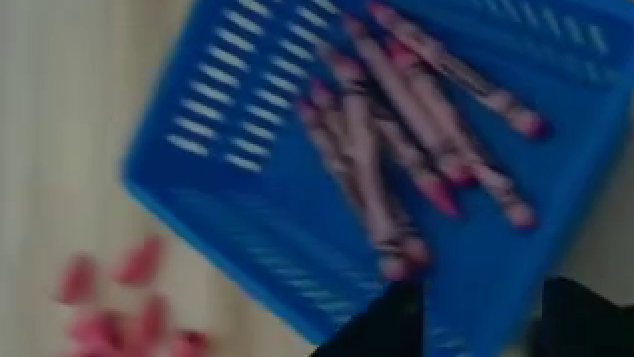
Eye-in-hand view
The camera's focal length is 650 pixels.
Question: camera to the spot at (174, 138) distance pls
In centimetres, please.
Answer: 24.6 centimetres

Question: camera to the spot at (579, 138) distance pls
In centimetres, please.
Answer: 19.4 centimetres

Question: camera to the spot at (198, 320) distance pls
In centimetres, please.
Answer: 28.8 centimetres

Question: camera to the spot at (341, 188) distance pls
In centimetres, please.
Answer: 24.0 centimetres

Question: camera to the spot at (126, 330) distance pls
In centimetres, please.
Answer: 31.4 centimetres

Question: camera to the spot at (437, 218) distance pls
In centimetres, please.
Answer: 21.9 centimetres

